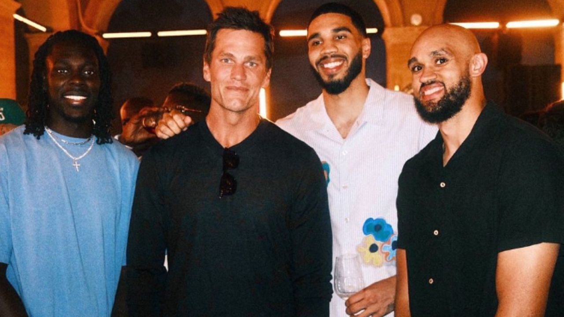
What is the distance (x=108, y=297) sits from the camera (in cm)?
215

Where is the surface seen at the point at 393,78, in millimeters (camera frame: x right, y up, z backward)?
(2019, 1446, -8859)

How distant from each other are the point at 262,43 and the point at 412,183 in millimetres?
959

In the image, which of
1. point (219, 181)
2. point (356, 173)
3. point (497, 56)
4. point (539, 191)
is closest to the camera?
point (539, 191)

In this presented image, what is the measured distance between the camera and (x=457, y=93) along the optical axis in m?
2.16

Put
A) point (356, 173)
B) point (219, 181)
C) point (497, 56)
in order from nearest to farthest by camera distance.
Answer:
point (219, 181)
point (356, 173)
point (497, 56)

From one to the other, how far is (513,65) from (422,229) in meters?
9.00

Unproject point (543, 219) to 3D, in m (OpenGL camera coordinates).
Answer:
(0.93, -0.22, -1.74)

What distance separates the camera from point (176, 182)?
2.10 metres

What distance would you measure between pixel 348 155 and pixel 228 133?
726 mm

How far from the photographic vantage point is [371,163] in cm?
255

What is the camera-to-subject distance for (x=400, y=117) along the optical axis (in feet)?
8.67

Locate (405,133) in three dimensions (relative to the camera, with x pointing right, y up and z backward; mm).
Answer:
(658, 132, -2607)

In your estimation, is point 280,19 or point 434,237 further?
point 280,19

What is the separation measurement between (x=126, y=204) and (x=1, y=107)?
233cm

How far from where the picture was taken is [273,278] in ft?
6.63

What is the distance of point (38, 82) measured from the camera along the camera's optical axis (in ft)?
7.38

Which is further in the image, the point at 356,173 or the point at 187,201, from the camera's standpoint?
the point at 356,173

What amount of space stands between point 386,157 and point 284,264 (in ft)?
2.82

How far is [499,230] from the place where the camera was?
1.88 meters

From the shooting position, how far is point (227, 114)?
7.18 feet

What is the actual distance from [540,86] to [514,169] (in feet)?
28.6

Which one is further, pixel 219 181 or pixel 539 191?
pixel 219 181
